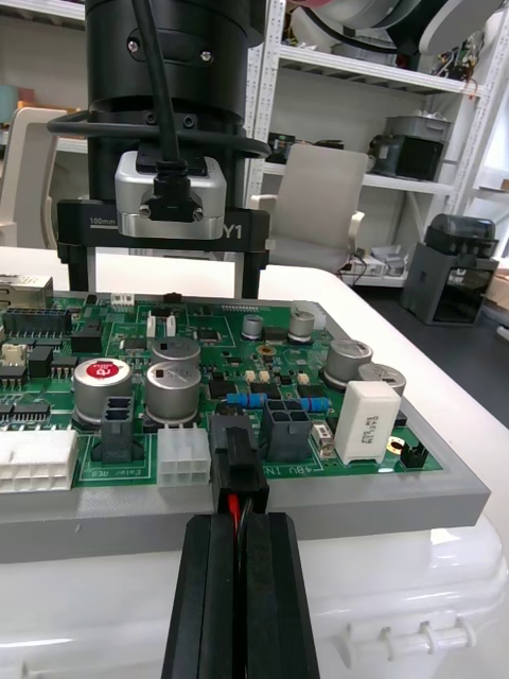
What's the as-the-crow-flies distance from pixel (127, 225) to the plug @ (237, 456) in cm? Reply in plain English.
Straight-line distance, pixel (127, 225) to the plug @ (237, 456): 9.4 cm.
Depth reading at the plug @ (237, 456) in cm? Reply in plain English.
The plug @ (237, 456) has a depth from the camera of 10.9 cm.
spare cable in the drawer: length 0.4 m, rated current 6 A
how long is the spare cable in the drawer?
the spare cable is 0.4 m long.
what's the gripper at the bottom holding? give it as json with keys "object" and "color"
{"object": "connector", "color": "black"}
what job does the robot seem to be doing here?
plugging in or unplugging a cable connector
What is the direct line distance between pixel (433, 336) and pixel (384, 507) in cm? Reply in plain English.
The distance from pixel (433, 336) to pixel (384, 507) is 279.9 cm.
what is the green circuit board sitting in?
a grey tray-like frame
